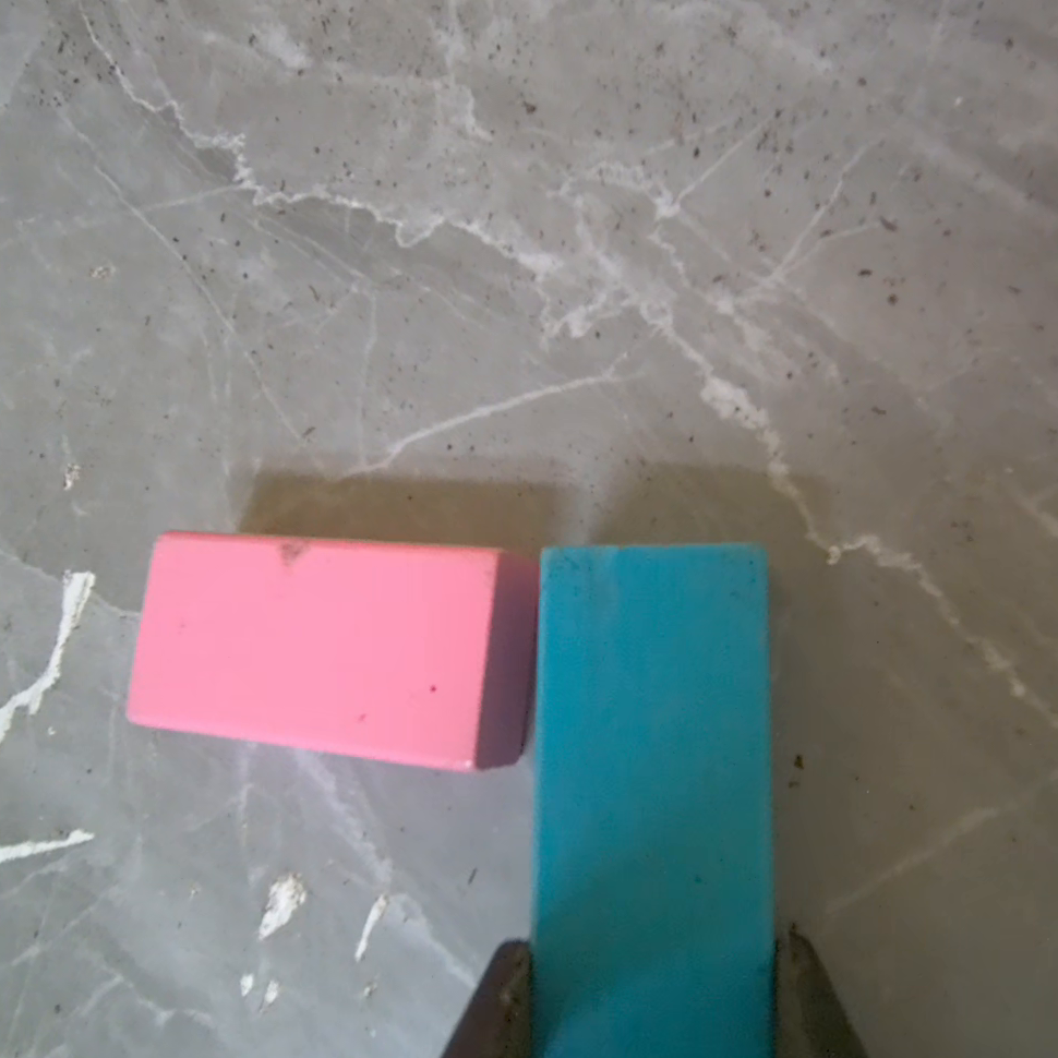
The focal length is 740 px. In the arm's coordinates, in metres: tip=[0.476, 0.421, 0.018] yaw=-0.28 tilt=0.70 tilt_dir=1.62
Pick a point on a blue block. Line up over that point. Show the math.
Blue block: pixel (653, 813)
Spot straight below the gripper: (643, 984)
Offset right in the image ~ 0.004 m
Offset up in the image ~ 0.021 m
Image right, in the arm's axes = (cos(yaw), sin(yaw)) = (cos(-0.28), sin(-0.28)) = (0.961, -0.276)
Image up, in the arm's axes = (-sin(yaw), cos(yaw)) = (0.276, 0.961)
Move = offset right * image right + offset up * image up = 0.004 * (0.961, -0.276) + 0.021 * (0.276, 0.961) = (0.010, 0.019) m
New position = tip + move = (0.476, 0.421) + (0.010, 0.019) = (0.486, 0.440) m
Distance to move = sqrt(0.010**2 + 0.019**2) = 0.021 m
Lined up to begin with (within 0.02 m)? 0.021 >= 0.02, so no
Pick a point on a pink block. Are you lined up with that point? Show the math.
Pink block: pixel (323, 650)
Spot straight below the gripper: (643, 984)
Offset right in the image ~ -0.044 m
Offset up in the image ~ 0.039 m
Image right, in the arm's axes = (cos(yaw), sin(yaw)) = (cos(-0.28), sin(-0.28)) = (0.961, -0.276)
Image up, in the arm's axes = (-sin(yaw), cos(yaw)) = (0.276, 0.961)
Move = offset right * image right + offset up * image up = -0.044 * (0.961, -0.276) + 0.039 * (0.276, 0.961) = (-0.032, 0.050) m
New position = tip + move = (0.476, 0.421) + (-0.032, 0.050) = (0.444, 0.471) m
Distance to move = sqrt((-0.032)**2 + 0.050**2) = 0.059 m
Lined up (within 0.02 m)? 0.059 >= 0.02, so no
